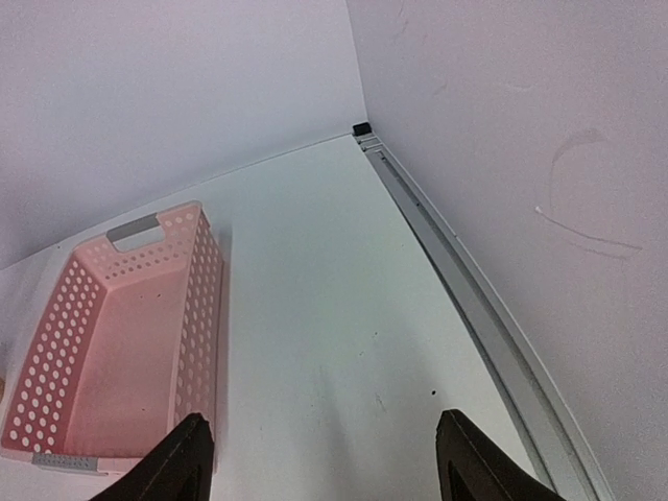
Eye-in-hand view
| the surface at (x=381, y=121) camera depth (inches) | 21 |
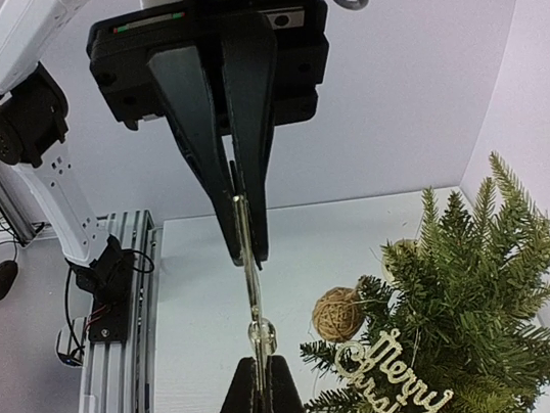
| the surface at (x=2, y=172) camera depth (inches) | 23 |
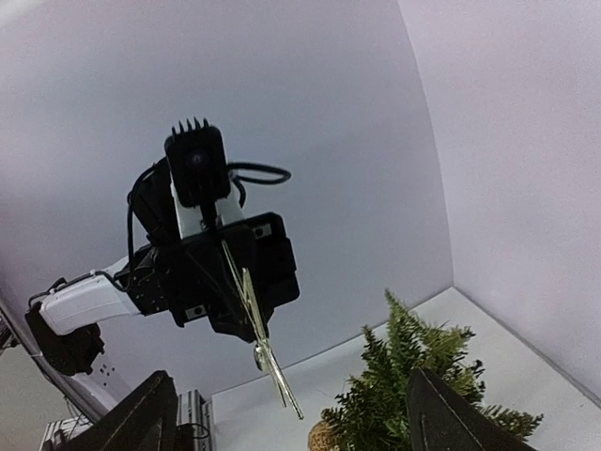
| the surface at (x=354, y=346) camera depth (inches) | 30 |
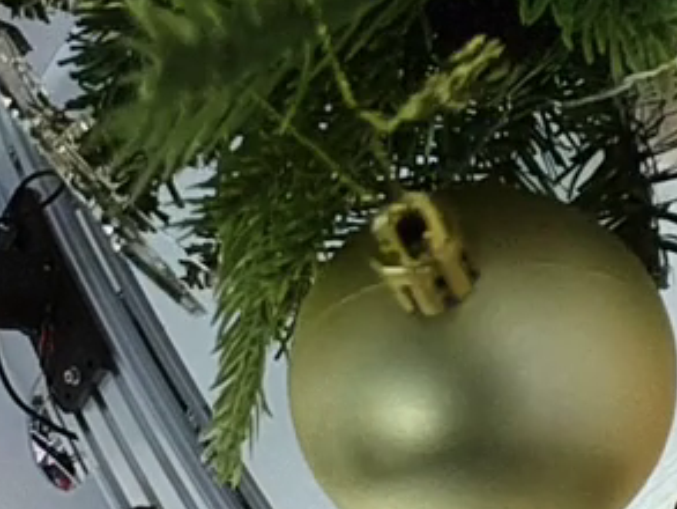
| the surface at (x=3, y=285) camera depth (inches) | 22 |
